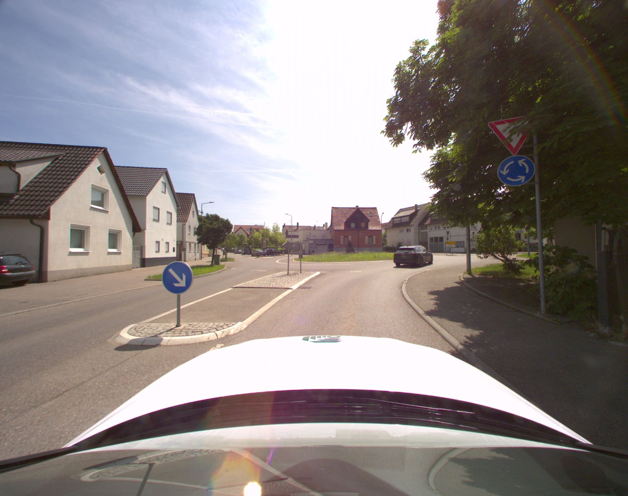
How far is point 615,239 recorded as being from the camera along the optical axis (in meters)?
3.54

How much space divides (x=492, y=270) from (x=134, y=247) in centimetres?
2423

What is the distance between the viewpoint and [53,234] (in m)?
11.2

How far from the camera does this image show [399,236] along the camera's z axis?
56.8m

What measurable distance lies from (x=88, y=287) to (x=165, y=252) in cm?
1441

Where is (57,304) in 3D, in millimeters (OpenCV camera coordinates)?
(-7435, 1637, 6693)

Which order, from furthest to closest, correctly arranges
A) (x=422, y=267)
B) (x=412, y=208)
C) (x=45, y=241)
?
(x=412, y=208)
(x=422, y=267)
(x=45, y=241)

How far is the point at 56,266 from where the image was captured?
1136 cm

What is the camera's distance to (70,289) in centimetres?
884

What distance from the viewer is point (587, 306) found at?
14.9ft

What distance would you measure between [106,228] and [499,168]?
768 inches

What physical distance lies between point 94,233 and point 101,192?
268cm

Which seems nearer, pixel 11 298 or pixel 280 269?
pixel 11 298

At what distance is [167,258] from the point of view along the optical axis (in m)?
23.1

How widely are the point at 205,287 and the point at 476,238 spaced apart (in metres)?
11.4

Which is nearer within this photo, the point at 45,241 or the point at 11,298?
the point at 11,298

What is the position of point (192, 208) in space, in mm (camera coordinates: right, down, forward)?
(-16618, -4968, 30870)

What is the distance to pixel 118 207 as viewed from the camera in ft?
51.5

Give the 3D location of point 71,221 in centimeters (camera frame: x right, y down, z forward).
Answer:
(-1279, -127, 1217)

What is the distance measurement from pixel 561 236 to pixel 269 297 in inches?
387

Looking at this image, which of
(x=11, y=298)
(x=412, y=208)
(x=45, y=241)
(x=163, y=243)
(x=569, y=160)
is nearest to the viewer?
(x=569, y=160)

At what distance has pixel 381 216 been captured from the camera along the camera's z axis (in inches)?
1794
